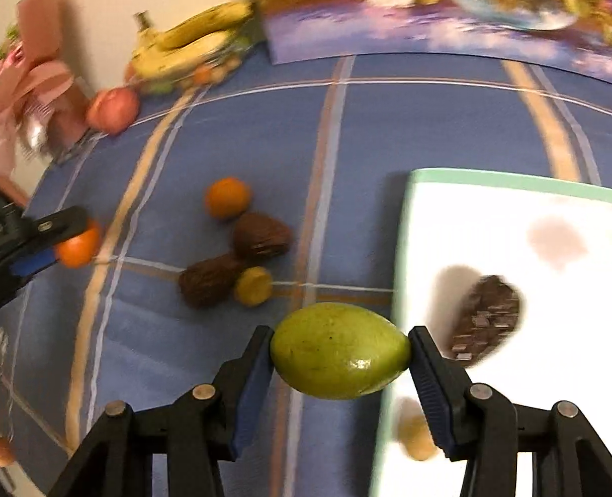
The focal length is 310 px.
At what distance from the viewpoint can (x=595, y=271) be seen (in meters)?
0.15

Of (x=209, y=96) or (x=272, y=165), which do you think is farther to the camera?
(x=209, y=96)

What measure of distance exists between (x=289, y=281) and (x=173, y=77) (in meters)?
0.36

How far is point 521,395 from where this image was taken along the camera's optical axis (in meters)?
0.13

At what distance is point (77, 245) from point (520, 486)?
31.7 cm

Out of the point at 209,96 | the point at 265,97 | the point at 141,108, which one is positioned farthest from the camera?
the point at 141,108

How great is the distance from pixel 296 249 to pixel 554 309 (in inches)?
7.31

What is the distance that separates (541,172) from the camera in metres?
0.19

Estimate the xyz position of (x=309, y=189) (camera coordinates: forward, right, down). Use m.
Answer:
(0.242, 0.002, -0.047)

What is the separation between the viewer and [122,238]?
11.20 inches

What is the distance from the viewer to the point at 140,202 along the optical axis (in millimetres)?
302

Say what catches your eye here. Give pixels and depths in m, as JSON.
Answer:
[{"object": "dark brown fruit", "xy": [486, 318], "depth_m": 0.138}, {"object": "orange", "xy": [81, 244], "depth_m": 0.167}, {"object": "green oval fruit", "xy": [340, 351], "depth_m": 0.098}]

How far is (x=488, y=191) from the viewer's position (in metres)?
0.19

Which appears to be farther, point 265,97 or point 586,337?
point 265,97

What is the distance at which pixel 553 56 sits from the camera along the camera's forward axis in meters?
0.23

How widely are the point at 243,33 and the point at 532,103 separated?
37.8 cm

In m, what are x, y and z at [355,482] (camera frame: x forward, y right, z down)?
(0.142, 0.025, 0.137)

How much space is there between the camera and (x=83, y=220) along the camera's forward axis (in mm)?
168
